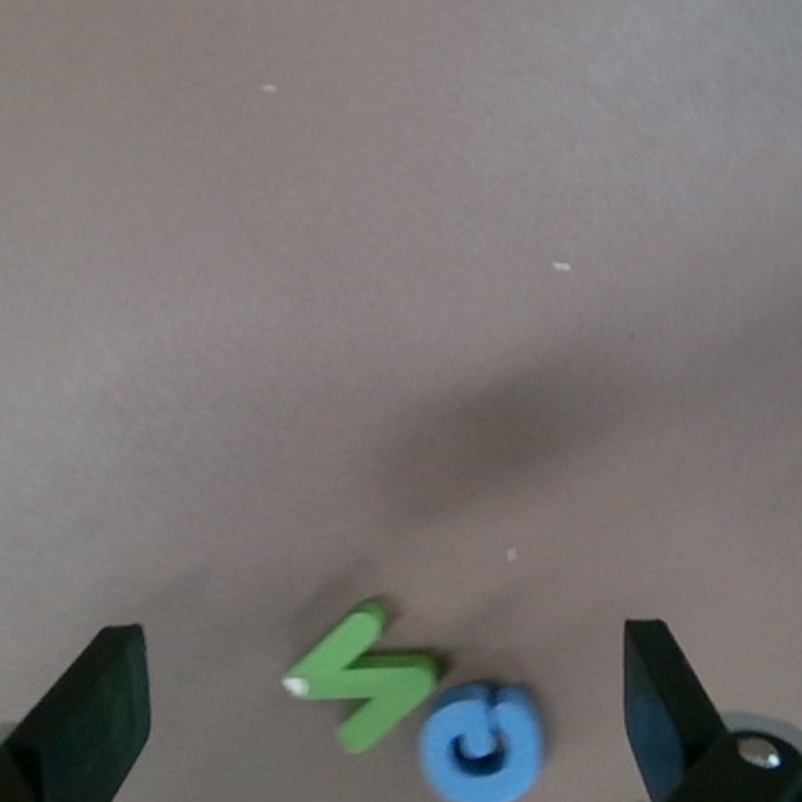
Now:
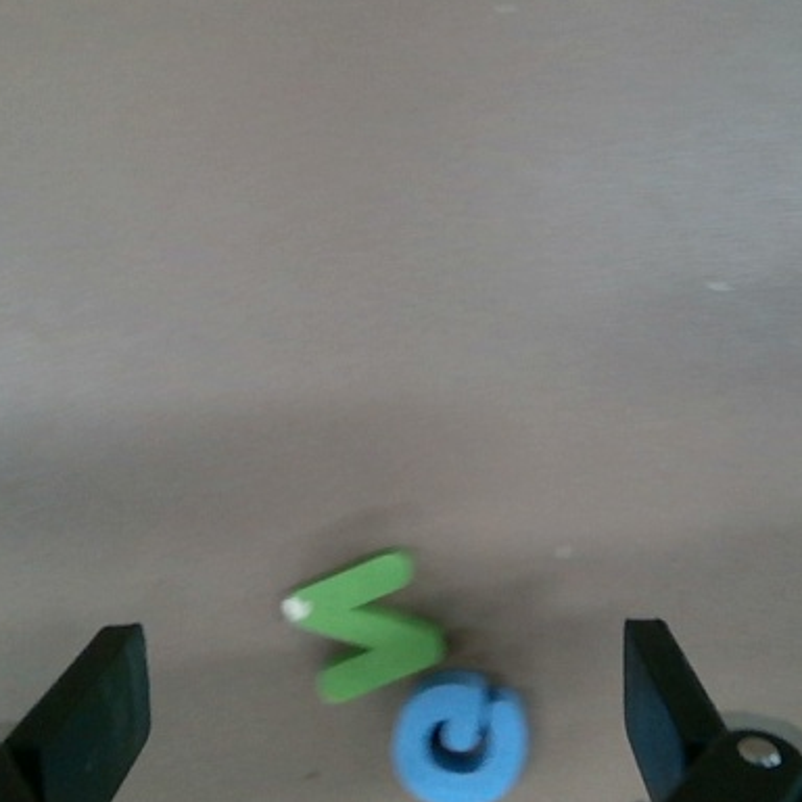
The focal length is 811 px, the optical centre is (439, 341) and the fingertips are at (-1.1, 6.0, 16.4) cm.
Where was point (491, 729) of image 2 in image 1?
[503, 731]
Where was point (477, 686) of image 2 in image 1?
[480, 695]
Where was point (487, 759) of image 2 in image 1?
[508, 758]
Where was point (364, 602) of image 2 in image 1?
[350, 660]
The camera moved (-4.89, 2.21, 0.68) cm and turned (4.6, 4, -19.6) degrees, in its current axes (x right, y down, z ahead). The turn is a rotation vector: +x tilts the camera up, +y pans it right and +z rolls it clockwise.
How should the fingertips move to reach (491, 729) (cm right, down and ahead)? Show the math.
Same point in image 1: (503, 731)
Lens distortion: small
Corrected for the turn = (503, 731) rotated by (-4.6, -4, 19.6) degrees = (297, 804)
Parallax in x = 297 − 491 = -194 px
Pixels from centre = 297 − 439 = -142 px
Depth = (focal length × move right − pixels from centre × move ahead) / parallax = (811 × (-4.89) − (-142) × 0.68) / (-194) = (-3965.79 − (-96.56)) / (-194) = -3869.23 / (-194) = 19.9 cm
Right of the camera = (x − centre x) × depth / focal length = (491 − 439) × 19.9 / 811 = 1.3 cm
Down from the camera = (y − centre y) × depth / focal length = (729 − 341) × 19.9 / 811 = 9.5 cm
Offset = (right, down, depth) − fingertips = (1.3, 9.5, 19.9) − (-1.1, 6.0, 16.4) = (2.4, 3.5, 3.5) cm
Is that point where the fingertips would close? no
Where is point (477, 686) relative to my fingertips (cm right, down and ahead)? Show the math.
Same point in image 1: (480, 695)
Lens distortion: small
Corrected for the turn = (480, 695) rotated by (-4.6, -4, 19.6) degrees = (287, 759)
Parallax in x = 287 − 477 = -190 px
Pixels from centre = 287 − 439 = -152 px
Depth = (focal length × move right − pixels from centre × move ahead) / parallax = (811 × (-4.89) − (-152) × 0.68) / (-190) = (-3965.79 − (-103.36)) / (-190) = -3862.43 / (-190) = 20.3 cm
Right of the camera = (x − centre x) × depth / focal length = (477 − 439) × 20.3 / 811 = 1.0 cm
Down from the camera = (y − centre y) × depth / focal length = (686 − 341) × 20.3 / 811 = 8.6 cm
Offset = (right, down, depth) − fingertips = (1.0, 8.6, 20.3) − (-1.1, 6.0, 16.4) = (2.1, 2.6, 3.9) cm
Is that point where the fingertips would close? no
